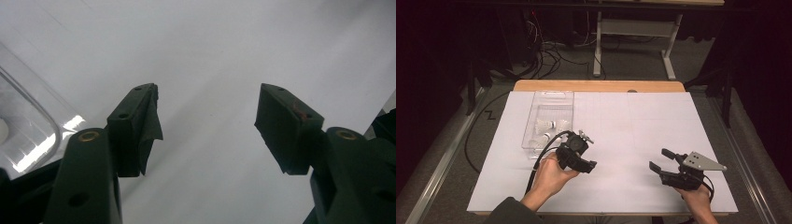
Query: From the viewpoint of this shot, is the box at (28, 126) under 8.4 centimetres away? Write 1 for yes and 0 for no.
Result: 0
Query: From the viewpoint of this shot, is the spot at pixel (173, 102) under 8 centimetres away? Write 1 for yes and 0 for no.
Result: 0
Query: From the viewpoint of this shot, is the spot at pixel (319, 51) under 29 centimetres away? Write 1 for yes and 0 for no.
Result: 1
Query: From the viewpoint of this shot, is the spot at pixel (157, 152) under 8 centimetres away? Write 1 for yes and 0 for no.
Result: 0
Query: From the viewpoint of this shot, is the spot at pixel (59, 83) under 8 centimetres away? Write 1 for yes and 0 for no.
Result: 0
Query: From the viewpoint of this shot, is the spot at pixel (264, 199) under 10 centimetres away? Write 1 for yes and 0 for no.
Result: 0
